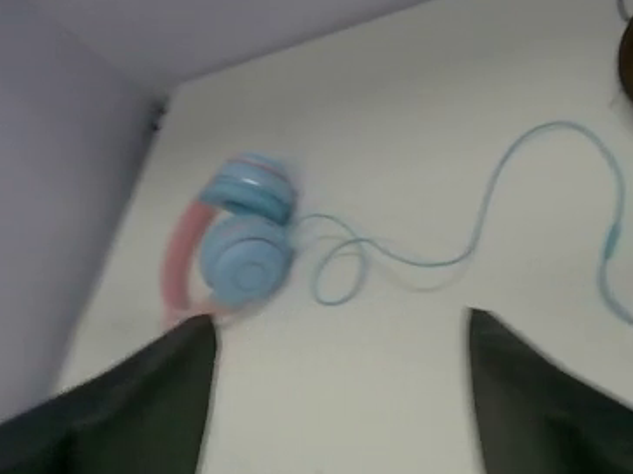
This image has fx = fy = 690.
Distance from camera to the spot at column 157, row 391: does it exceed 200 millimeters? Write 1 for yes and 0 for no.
0
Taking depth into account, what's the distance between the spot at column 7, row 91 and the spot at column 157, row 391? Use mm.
Somewhere around 906 millimeters.
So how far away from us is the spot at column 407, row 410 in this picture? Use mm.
Approximately 524 millimeters.
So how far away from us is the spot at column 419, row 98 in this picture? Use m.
It's about 0.679 meters away.
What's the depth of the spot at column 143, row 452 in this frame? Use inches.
The depth is 3.9 inches.
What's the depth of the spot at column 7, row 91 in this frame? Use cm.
It's about 90.4 centimeters away.
